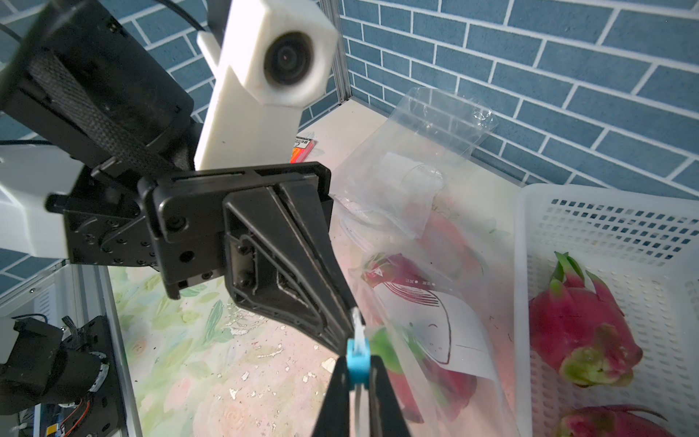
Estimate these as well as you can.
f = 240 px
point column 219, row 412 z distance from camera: 342mm.
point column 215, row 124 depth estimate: 123mm.
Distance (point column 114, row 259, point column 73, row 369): 341mm.
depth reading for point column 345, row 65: 698mm.
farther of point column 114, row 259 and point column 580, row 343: Point column 580, row 343.
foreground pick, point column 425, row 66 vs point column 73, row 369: Point column 73, row 369.
